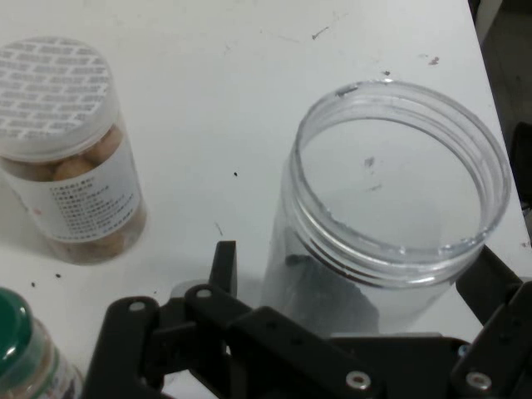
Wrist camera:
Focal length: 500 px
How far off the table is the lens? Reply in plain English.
It's 0.288 meters up.

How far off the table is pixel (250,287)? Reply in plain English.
Its height is 0.000 meters.

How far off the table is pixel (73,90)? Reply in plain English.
It's 0.117 meters up.

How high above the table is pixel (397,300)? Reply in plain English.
Its height is 0.149 meters.

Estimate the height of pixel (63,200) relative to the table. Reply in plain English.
It's 0.073 meters up.

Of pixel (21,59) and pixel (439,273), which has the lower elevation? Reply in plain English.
It's pixel (21,59).

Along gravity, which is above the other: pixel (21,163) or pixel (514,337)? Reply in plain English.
It's pixel (514,337).

